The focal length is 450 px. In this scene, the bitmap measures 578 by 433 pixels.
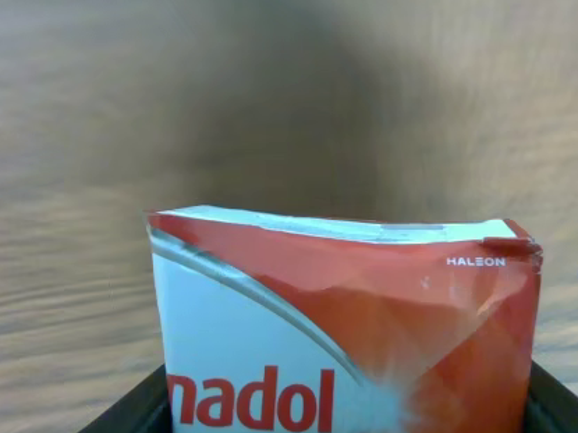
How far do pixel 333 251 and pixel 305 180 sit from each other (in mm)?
91

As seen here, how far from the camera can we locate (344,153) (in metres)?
0.158

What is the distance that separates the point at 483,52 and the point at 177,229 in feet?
0.433

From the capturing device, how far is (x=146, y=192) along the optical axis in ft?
0.550

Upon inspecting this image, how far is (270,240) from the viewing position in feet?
0.237

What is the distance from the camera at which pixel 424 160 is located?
15.3 cm

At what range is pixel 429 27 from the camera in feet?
0.515

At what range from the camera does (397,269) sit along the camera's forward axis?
6.8 centimetres

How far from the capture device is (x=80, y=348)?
0.167 metres

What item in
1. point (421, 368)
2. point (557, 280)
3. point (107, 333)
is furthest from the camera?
point (107, 333)

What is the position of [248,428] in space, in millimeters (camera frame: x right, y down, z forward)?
(-6, 32, 71)

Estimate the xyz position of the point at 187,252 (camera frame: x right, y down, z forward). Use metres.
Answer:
(-0.016, 0.006, 0.074)

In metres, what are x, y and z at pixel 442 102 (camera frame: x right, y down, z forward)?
(0.054, -0.040, 0.154)

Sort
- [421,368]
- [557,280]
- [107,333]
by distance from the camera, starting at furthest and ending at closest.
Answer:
[107,333] > [557,280] > [421,368]

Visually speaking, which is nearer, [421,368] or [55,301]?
[421,368]

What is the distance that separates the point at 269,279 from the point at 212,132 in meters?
0.106

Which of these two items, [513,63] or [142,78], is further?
[142,78]

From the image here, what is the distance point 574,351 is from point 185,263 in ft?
0.440

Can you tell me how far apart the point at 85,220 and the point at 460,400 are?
0.478 ft

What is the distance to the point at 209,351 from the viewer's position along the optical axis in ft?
0.237

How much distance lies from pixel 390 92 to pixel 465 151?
3.4 centimetres

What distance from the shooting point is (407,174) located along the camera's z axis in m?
0.154

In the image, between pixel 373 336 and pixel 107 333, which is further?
pixel 107 333
